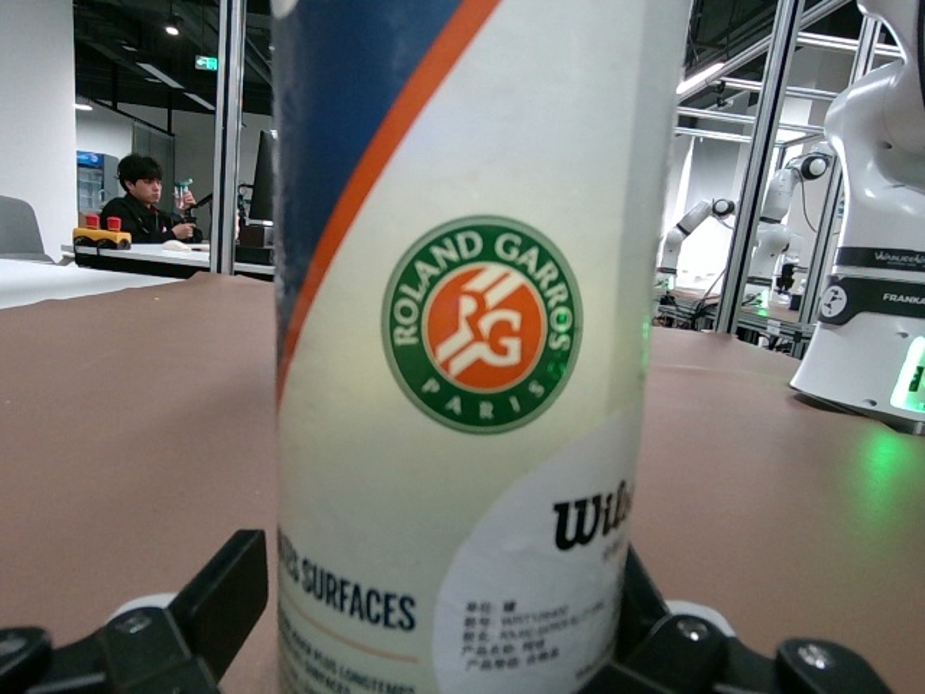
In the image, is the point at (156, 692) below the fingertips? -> Yes.
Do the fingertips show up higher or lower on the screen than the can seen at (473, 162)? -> Lower.
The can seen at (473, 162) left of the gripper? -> No.
